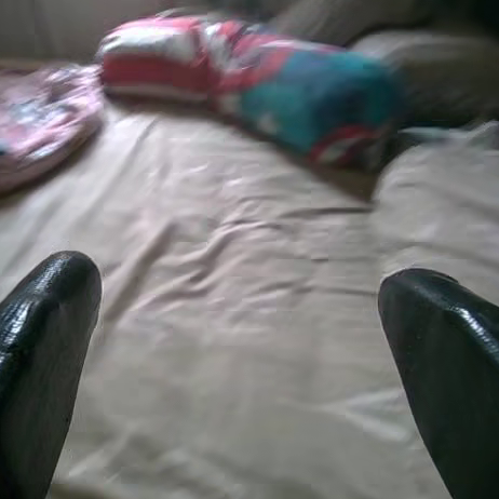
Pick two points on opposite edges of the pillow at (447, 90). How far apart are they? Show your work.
Real size ~ 19.5 cm
Edges: (447, 31), (447, 123)
Apparent size = 123 - 31 = 92 px
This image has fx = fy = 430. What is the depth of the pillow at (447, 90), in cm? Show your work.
Distance = focal length * real size / apparent size = 430 * 19.5 / 92 = 91.1 cm
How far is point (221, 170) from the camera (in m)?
0.853
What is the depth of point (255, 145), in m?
0.918
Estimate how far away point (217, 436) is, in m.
0.409
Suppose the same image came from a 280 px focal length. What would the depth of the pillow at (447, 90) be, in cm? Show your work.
Distance = focal length * real size / apparent size = 280 * 19.5 / 92 = 59.3 cm
